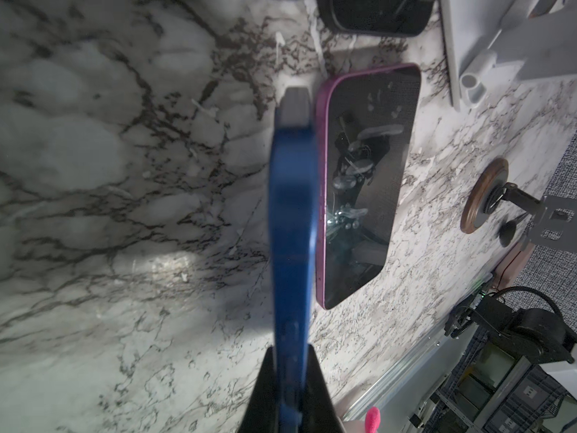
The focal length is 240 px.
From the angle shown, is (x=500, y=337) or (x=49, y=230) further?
(x=500, y=337)

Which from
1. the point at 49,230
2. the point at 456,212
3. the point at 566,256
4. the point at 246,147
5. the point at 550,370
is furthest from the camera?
the point at 566,256

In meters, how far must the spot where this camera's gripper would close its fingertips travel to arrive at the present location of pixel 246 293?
0.049

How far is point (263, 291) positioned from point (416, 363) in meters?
0.468

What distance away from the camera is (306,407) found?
0.062m

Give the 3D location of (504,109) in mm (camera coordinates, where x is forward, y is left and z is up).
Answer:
(250, -218, 101)

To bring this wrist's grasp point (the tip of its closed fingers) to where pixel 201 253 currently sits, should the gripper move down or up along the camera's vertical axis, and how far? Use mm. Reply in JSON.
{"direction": "up", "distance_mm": 37}

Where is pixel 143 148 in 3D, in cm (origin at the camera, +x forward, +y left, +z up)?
(8.2, 4.9, 2.2)

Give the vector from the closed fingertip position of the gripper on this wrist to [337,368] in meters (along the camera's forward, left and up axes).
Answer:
(0.162, -0.053, -0.098)

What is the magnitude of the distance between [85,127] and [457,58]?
0.196 m

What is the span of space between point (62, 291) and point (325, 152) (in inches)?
4.58

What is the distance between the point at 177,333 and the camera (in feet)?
0.388

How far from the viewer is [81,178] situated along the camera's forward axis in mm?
75

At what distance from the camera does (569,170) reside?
0.594 m

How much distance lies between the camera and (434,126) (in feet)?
0.607

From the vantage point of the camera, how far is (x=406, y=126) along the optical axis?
0.481 feet

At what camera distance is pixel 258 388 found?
0.070 m

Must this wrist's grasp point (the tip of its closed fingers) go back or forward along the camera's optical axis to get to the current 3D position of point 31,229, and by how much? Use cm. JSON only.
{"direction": "back", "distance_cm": 2.0}

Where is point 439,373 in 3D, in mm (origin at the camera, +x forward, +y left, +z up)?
(726, -453, -442)

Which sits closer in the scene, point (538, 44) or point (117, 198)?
point (117, 198)

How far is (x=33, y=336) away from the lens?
8.3cm

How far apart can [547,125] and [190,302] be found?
20.93 inches

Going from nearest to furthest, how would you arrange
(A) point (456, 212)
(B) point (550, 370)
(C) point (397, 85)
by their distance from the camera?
(C) point (397, 85) < (A) point (456, 212) < (B) point (550, 370)

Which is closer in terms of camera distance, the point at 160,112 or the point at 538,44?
the point at 160,112

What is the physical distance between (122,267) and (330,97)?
107mm

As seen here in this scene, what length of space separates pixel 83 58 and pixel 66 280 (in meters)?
0.067

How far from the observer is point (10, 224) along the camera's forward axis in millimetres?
69
